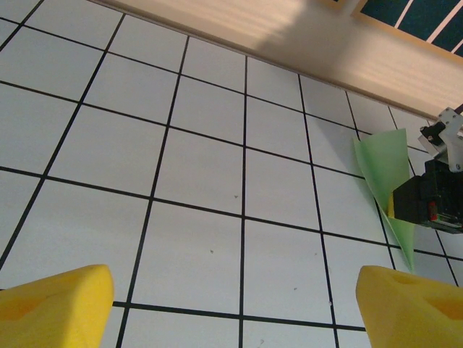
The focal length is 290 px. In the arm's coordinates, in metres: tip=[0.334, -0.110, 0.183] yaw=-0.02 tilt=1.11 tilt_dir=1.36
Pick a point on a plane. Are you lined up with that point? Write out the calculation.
Plane: pixel (387, 175)
Going straight down, the gripper lands at: (155, 336)
Gap right in the picture: about 0.293 m
Gap up in the picture: about 0.210 m
Picture right, in the arm's axes = (cos(yaw), sin(yaw)) = (cos(-0.02), sin(-0.02)) = (1.000, -0.020)
Picture up, in the arm's axes = (-sin(yaw), cos(yaw)) = (0.020, 1.000)
Move = gap right * picture right + gap up * picture up = 0.293 * (1.000, -0.020) + 0.210 * (0.020, 1.000) = (0.297, 0.204) m
Goal = tip + move = (0.334, -0.110) + (0.297, 0.204) = (0.631, 0.094) m
Distance to move = sqrt(0.297^2 + 0.204^2) = 0.360 m
Lined up (within 0.02 m)? 0.360 >= 0.02, so no
